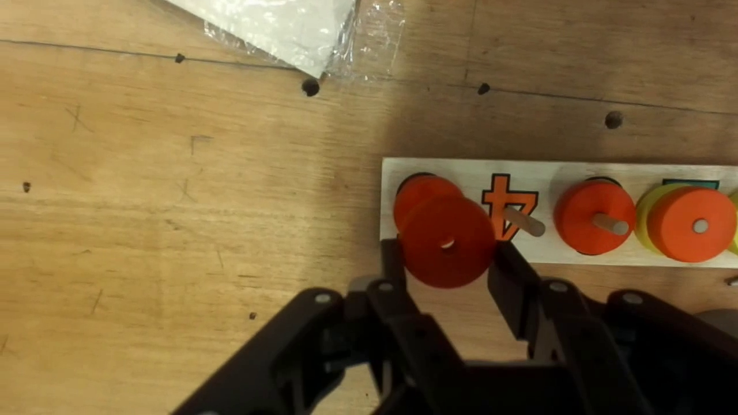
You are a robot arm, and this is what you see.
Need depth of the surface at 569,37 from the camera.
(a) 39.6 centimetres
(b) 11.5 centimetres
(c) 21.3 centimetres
(c) 21.3 centimetres
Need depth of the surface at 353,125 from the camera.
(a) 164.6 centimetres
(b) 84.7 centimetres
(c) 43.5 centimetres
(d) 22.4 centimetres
(d) 22.4 centimetres
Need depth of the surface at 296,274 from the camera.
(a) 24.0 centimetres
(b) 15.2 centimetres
(a) 24.0 centimetres
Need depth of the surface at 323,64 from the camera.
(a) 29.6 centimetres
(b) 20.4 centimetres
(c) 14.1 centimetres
(b) 20.4 centimetres
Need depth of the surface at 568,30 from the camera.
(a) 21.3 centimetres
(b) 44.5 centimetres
(a) 21.3 centimetres
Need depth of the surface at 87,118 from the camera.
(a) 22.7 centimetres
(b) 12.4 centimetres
(a) 22.7 centimetres
